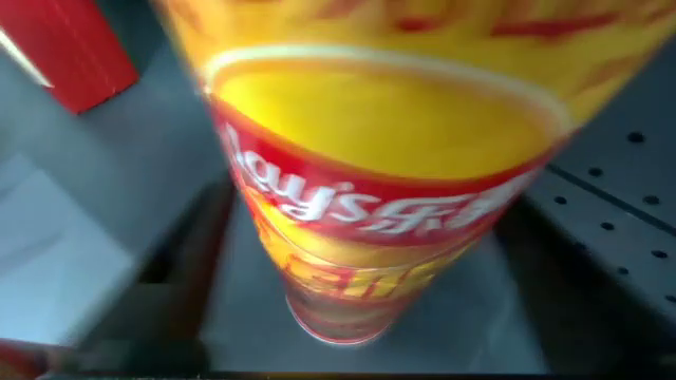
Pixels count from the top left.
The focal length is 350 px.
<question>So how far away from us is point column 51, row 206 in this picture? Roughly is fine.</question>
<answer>9 inches.</answer>
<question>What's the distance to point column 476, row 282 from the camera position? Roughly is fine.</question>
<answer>9 inches.</answer>
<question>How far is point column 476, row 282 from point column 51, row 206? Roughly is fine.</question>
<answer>12 inches.</answer>
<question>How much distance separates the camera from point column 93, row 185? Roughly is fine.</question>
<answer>10 inches.</answer>
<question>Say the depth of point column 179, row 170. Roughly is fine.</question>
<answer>10 inches.</answer>
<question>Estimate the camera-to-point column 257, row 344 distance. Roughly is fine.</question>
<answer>8 inches.</answer>
